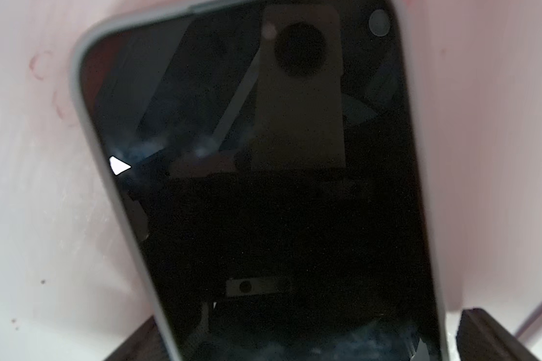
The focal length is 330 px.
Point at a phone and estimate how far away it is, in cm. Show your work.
Pixel: (241, 96)
Endpoints: (127, 235), (422, 196)
Size in the image = √((422 − 127)² + (235 − 196)²) = 298 px
Real size ≈ 8.1 cm
Distance = focal length × real size ÷ size in the image = 330 × 8.1 ÷ 298 = 9.0 cm
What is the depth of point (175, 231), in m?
0.09
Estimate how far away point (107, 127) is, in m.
0.08
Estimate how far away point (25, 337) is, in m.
0.09
